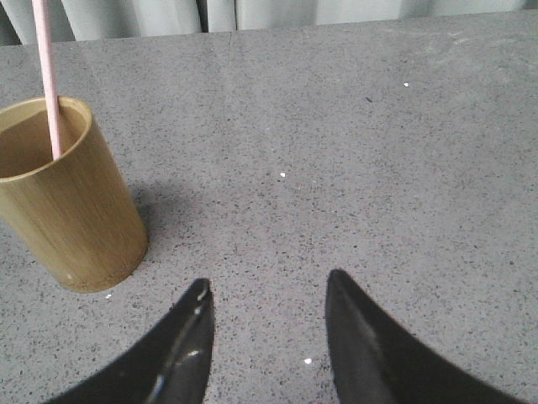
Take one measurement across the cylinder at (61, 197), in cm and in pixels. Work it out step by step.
True size ≈ 14.7 cm
Edges: (16, 103), (105, 289)
Size in pixels = √((105 - 16)² + (289 - 103)²) = 206 px
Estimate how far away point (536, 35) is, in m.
0.55
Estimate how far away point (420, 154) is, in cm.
40.9
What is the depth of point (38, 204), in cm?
24.6
